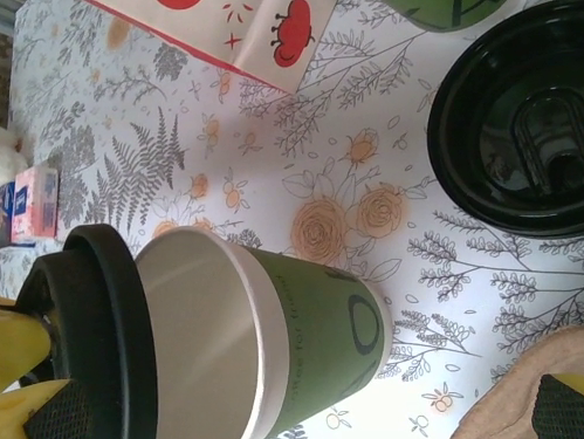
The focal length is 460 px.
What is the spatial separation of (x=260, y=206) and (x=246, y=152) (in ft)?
0.136

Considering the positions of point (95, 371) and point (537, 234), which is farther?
point (537, 234)

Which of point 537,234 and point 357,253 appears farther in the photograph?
point 357,253

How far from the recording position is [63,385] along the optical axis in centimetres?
8.7

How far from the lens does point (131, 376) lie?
0.406 feet

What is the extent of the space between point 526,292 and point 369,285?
7.4 centimetres

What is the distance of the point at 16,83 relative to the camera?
62.0 cm

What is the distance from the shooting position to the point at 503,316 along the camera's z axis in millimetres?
197

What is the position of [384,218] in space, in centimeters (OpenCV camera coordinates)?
(4.9, -0.1, 24.1)

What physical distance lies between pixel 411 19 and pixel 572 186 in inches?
4.07

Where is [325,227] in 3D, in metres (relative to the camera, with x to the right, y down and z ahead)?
(0.020, 0.005, 0.264)

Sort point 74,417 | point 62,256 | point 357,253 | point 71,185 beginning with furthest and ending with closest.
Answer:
1. point 71,185
2. point 357,253
3. point 62,256
4. point 74,417

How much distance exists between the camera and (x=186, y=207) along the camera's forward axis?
350 mm

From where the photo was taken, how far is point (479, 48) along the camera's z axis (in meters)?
0.187

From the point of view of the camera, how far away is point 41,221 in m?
0.475

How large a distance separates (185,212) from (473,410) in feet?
0.826

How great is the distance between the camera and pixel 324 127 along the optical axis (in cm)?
27.4

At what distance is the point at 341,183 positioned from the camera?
261 mm

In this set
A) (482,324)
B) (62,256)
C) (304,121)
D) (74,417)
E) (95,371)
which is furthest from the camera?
(304,121)

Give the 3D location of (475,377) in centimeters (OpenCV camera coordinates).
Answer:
(8.3, 7.1, 20.1)

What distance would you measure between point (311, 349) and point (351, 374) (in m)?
0.041

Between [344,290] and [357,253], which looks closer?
[344,290]
